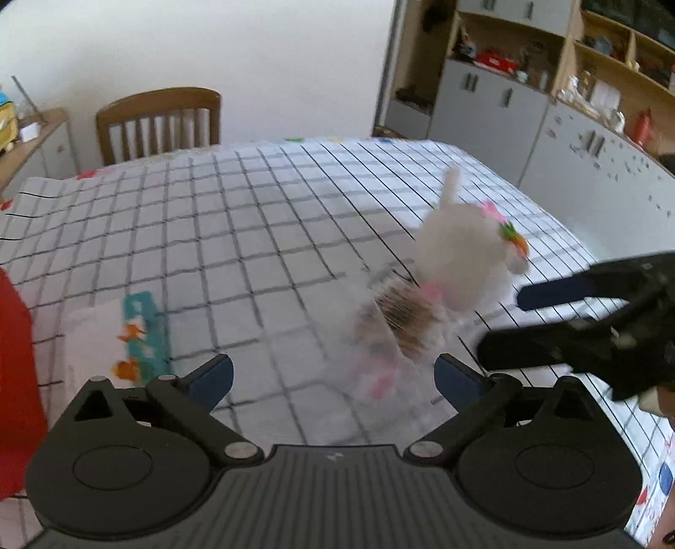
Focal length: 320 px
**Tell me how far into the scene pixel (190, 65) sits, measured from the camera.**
~32.6 in.

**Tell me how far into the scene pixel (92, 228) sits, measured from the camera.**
~11.9 in.

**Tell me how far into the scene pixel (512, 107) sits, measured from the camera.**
~66.7 in.

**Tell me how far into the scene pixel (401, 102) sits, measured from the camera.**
~104.0 in.

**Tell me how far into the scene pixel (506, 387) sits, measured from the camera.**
~3.3 in.

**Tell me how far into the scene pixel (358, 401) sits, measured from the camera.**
~8.2 in.

